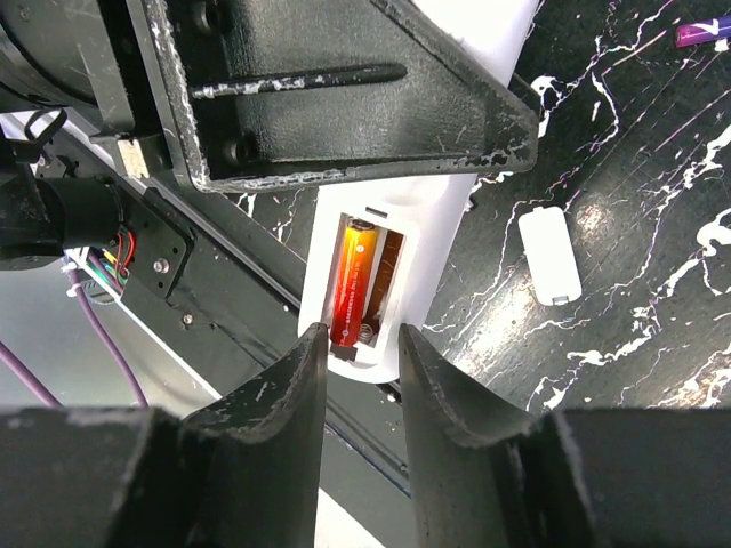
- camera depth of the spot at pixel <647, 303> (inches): 11
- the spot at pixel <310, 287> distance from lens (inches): 6
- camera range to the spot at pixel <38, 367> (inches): 21
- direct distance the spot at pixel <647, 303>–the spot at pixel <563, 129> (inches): 5
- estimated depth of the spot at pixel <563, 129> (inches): 11
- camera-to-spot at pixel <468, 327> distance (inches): 13
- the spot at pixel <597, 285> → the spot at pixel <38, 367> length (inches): 24
